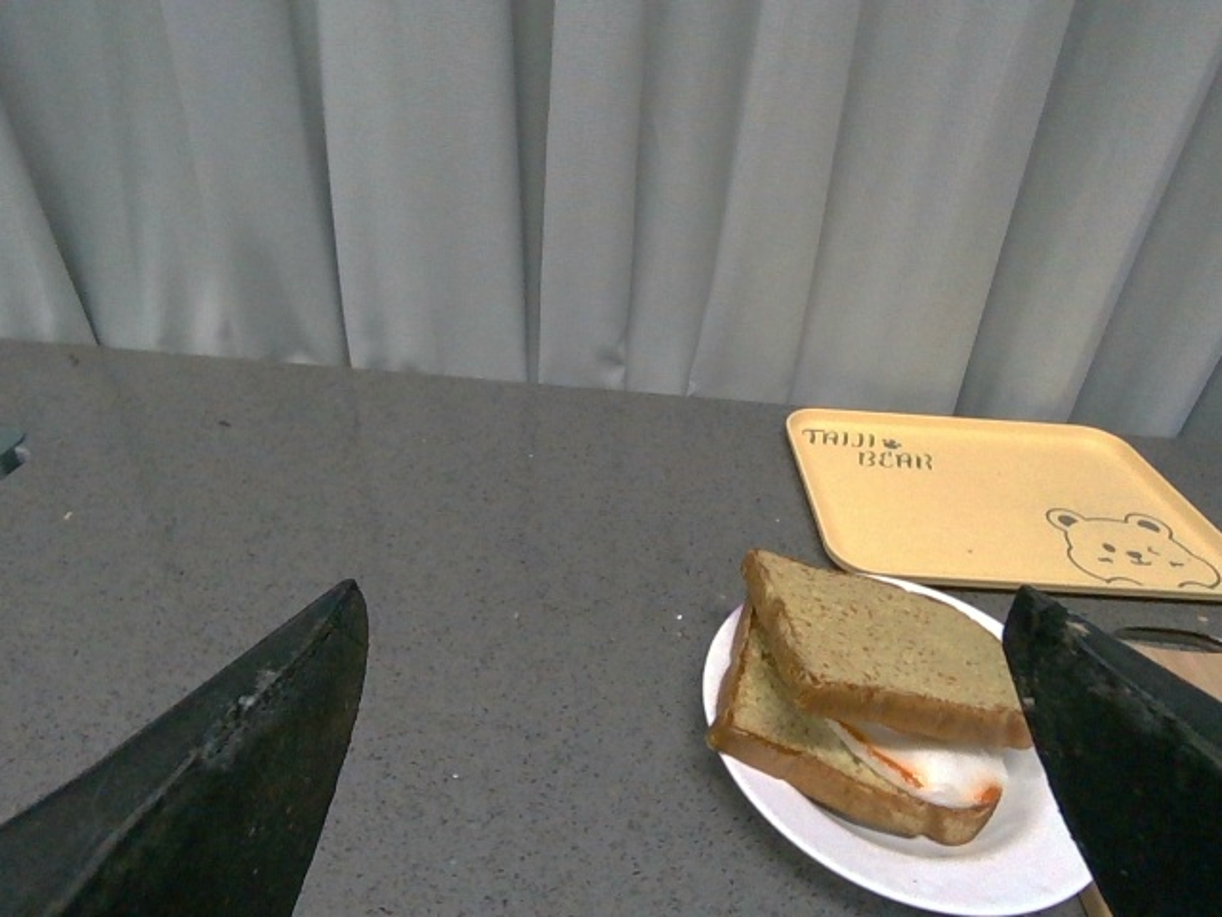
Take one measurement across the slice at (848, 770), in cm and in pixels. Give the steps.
Physical size ≈ 12.2 cm
Endpoints: (726, 674), (938, 841)
Size in pixels = √((938 − 726)² + (841 − 674)²) = 270 px
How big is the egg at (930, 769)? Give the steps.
Physical size ≈ 7.1 cm
Endpoints: (854, 754), (1005, 784)
Size in pixels = √((1005 − 854)² + (784 − 754)²) = 154 px
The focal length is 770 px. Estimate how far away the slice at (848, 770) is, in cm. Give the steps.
Depth = focal length × physical size / size in pixels = 770 × 12.2 / 270 = 34.8 cm
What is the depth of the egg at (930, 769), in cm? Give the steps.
Depth = focal length × physical size / size in pixels = 770 × 7.1 / 154 = 35.5 cm
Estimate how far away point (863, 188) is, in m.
0.620
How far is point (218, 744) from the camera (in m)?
0.068
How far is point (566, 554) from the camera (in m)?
0.527
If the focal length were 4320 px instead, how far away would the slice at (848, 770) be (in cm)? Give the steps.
Depth = focal length × physical size / size in pixels = 4320 × 12.2 / 270 = 195.2 cm
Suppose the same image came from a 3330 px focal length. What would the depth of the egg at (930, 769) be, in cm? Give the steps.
Depth = focal length × physical size / size in pixels = 3330 × 7.1 / 154 = 153.5 cm
